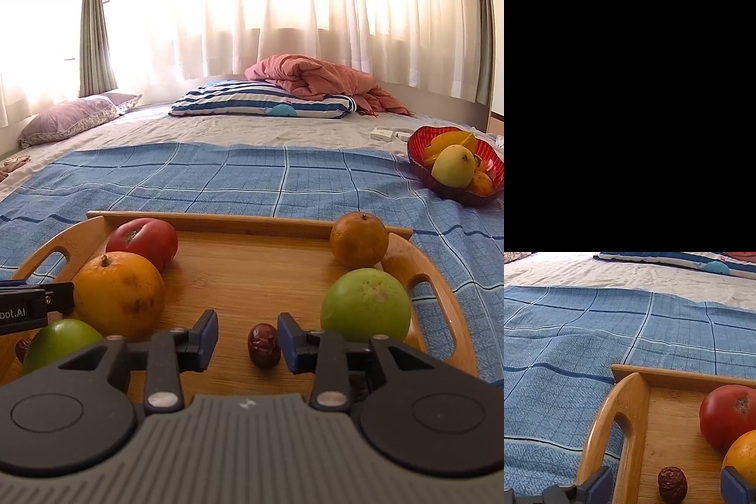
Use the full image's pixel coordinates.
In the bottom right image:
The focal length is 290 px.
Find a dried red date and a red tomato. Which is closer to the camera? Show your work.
Dried red date: at (672, 484), depth ≈ 17.9 cm
Red tomato: at (736, 416), depth ≈ 21.2 cm
Depths: 17.9 < 21.2
Closer to the camera: dried red date
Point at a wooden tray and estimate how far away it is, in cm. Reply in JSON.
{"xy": [628, 405], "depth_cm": 23.4}
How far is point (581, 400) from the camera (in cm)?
26.9
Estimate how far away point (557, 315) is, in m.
0.426
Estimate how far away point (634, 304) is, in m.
0.495
